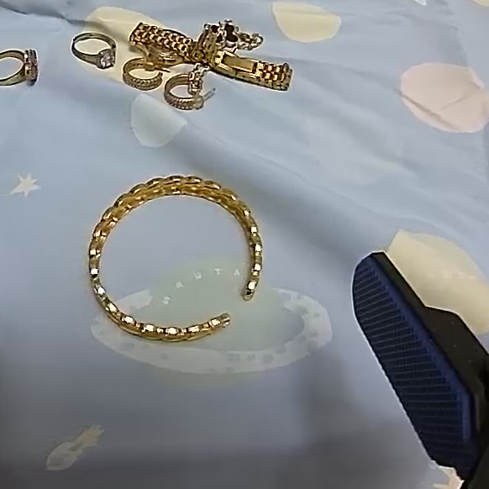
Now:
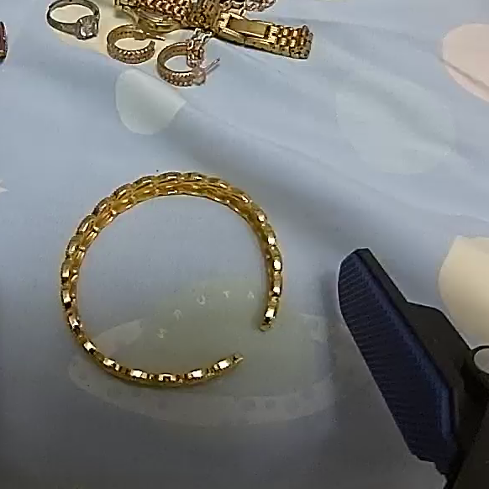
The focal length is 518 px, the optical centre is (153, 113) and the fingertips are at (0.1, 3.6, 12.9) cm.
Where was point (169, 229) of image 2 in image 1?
[172, 220]
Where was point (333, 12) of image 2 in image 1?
[309, 52]
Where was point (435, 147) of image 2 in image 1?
[388, 163]
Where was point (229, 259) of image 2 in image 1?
[220, 244]
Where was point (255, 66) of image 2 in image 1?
[243, 95]
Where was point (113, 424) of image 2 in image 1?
[123, 373]
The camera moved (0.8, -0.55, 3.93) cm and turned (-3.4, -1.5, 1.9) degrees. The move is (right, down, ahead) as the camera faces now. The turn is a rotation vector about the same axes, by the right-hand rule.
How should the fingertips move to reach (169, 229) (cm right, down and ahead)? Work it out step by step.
Match in image 1: (172, 220)
Lens distortion: small
With the camera's turn undone = (172, 220) rotated by (3.4, 1.5, -1.9) degrees = (188, 188)
Shift in y = 188 − 229 = -41 px
Pixels from centre = 188 − 113 = 75 px
Depth = (focal length × move down − pixels from centre × move ahead) / shift = (518 × (-0.55) − 75 × 3.93) / (-41) = (-284.9 − 294.75) / (-41) = -579.65 / (-41) = 14.1 cm
Right of the camera = (x − centre x) × depth / focal length = (169 − 153) × 14.1 / 518 = 0.4 cm
Down from the camera = (y − centre y) × depth / focal length = (229 − 113) × 14.1 / 518 = 3.2 cm
From the fingertips = (right, down, depth) − fingertips = (0.4, 3.2, 14.1) − (0.1, 3.6, 12.9) = (0.3, -0.4, 1.2) cm
Would the fingertips close on that exact spot? maybe
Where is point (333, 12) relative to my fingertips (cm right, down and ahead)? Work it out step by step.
Match in image 1: (309, 52)
Lens distortion: too large to triangulate
Depth by eye ≈ 18.8 cm
Right of the camera ≈ 6.9 cm
Down from the camera ≈ -3.9 cm
From the fingertips = (right, down, depth) − fingertips = (6.9, -3.9, 18.8) − (0.1, 3.6, 12.9) = (6.8, -7.5, 5.9) cm
Would the fingertips close on that exact spot? no
